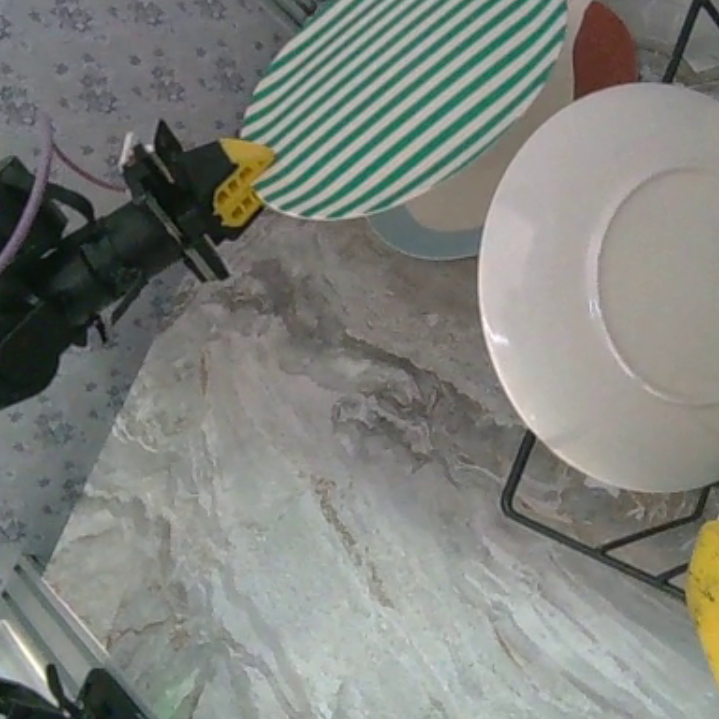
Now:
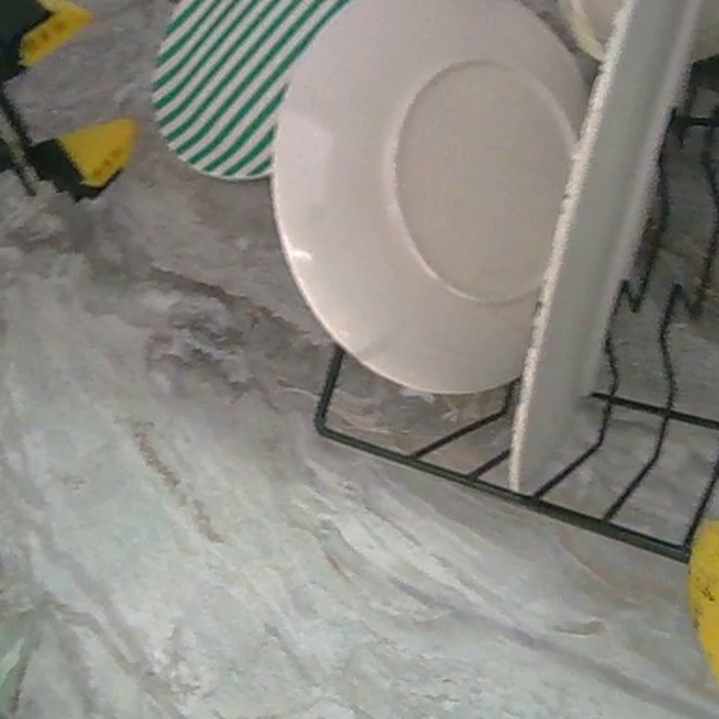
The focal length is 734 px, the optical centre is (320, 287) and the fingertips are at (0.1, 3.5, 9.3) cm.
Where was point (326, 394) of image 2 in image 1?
[515, 474]
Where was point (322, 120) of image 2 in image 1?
[527, 216]
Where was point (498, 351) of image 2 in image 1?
[693, 453]
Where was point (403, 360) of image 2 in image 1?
[591, 451]
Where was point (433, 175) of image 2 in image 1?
[635, 274]
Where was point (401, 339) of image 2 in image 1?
[591, 431]
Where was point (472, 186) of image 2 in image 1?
[675, 287]
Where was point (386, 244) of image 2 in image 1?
[583, 338]
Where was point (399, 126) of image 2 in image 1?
[604, 226]
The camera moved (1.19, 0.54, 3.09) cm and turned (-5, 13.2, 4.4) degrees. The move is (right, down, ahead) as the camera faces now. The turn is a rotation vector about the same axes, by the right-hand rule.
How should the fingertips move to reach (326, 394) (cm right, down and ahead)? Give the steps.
Same point in image 1: (515, 474)
Lens distortion: small
Corrected for the turn = (515, 474) rotated by (5, -13.2, -4.4) degrees = (350, 393)
Shift in x = 350 - 326 = 24 px
Pixels from centre = 350 - 320 = 30 px
Depth = (focal length * move right - pixels from centre * move ahead) / shift = (734 * 1.19 - 30 * 3.09) / 24 = (873.46 - 92.7) / 24 = 780.76 / 24 = 32.5 cm
Right of the camera = (x - centre x) * depth / focal length = (326 - 320) * 32.5 / 734 = 0.3 cm
Down from the camera = (y - centre y) * depth / focal length = (394 - 287) * 32.5 / 734 = 4.7 cm
From the fingertips = (right, down, depth) - fingertips = (0.3, 4.7, 32.5) - (0.1, 3.5, 9.3) = (0.2, 1.2, 23.2) cm
Would the fingertips close on that exact spot? no
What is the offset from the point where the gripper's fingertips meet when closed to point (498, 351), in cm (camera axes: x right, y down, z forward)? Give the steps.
Same point in image 1: (693, 453)
Lens distortion: small
Corrected for the turn = (693, 453) rotated by (5, -13.2, -4.4) degrees = (504, 356)
Shift in x = 504 - 498 = 6 px, too small to triangulate
Depth: about 34.3 cm
Right of the camera = (x - centre x) * depth / focal length = (498 - 320) * 34.3 / 734 = 8.3 cm
Down from the camera = (y - centre y) * depth / focal length = (351 - 287) * 34.3 / 734 = 3.0 cm
From the fingertips = (right, down, depth) - fingertips = (8.3, 3.0, 34.3) - (0.1, 3.5, 9.3) = (8.2, -0.5, 25.0) cm
Would the fingertips close on that exact spot? no
